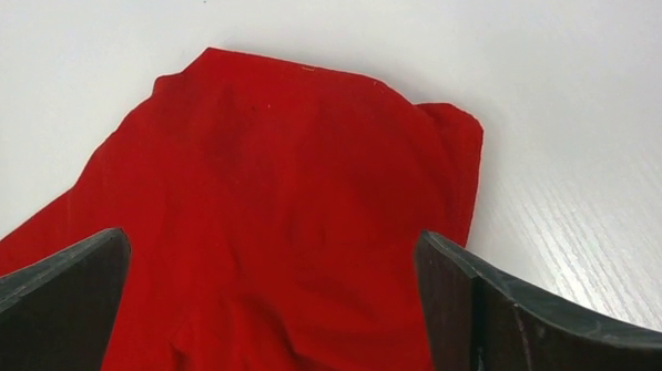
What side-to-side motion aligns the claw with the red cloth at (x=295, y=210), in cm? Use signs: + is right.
1.3
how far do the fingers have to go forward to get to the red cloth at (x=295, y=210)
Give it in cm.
8.9
